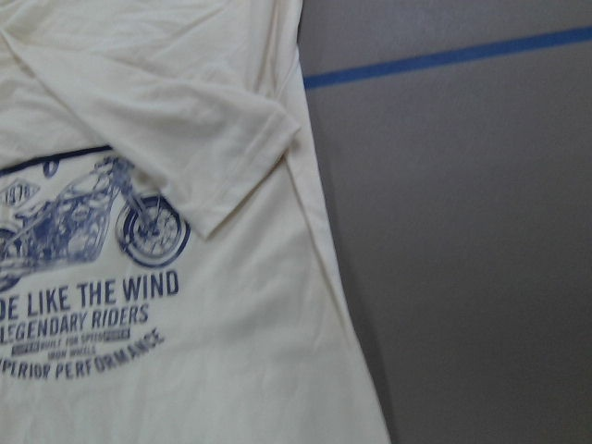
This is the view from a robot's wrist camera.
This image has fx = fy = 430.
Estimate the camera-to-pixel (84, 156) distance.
31.7 centimetres.
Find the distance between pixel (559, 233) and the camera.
25.7 centimetres.
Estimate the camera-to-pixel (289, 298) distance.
27.6 centimetres.
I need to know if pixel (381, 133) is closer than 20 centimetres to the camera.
No.
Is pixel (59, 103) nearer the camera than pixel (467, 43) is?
No.
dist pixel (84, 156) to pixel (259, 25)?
16.2 centimetres.
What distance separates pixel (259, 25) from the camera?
31.6 centimetres.
